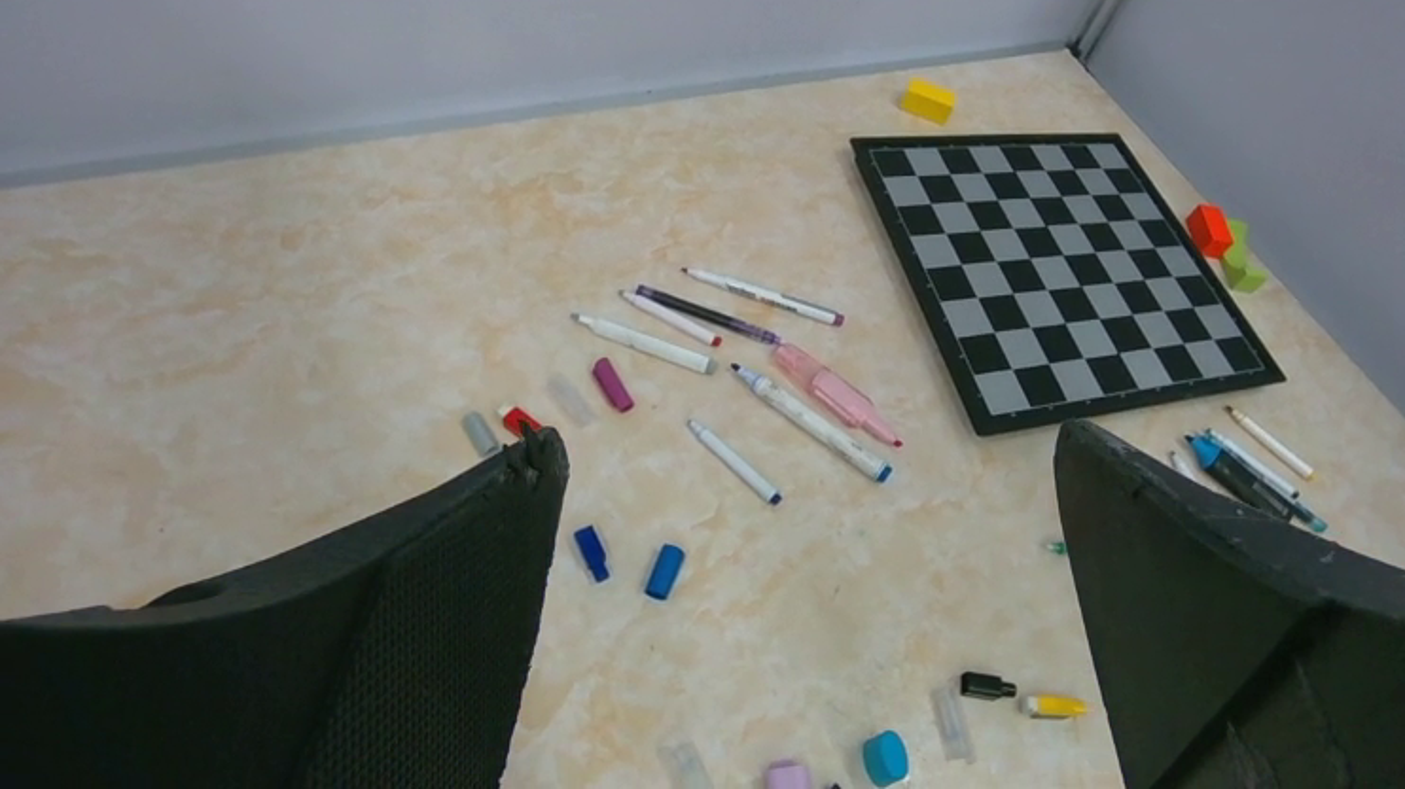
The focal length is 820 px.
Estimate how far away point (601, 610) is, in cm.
48.8
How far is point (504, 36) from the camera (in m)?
0.67
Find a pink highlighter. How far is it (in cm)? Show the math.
Position in the image: (805, 371)
Edge pixels: (775, 348), (900, 444)
Apparent size = sqrt((900 - 775)^2 + (444 - 348)^2) = 158 px
Actual size: about 11.7 cm
Distance from the camera = focal length * actual size / apparent size = 820 * 11.7 / 158 = 60.7 cm
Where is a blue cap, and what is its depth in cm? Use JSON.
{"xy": [883, 750], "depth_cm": 45.3}
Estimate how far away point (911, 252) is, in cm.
69.4
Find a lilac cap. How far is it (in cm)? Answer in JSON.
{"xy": [604, 371], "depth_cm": 57.2}
